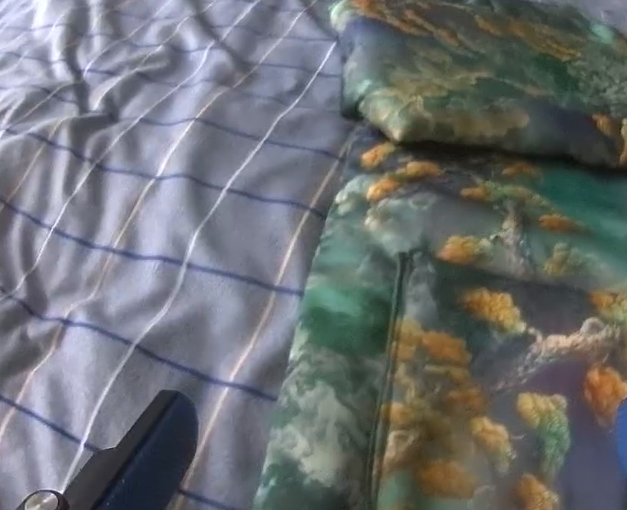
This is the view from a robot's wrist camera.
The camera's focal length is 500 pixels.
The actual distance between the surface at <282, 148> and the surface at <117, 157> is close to 102 mm.
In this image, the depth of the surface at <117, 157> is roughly 288 mm.
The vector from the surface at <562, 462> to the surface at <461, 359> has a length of 56 mm.
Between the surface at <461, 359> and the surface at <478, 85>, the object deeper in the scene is the surface at <478, 85>.
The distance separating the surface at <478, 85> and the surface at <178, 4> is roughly 318 mm.
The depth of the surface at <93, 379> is 199 mm.
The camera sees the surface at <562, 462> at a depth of 155 mm.
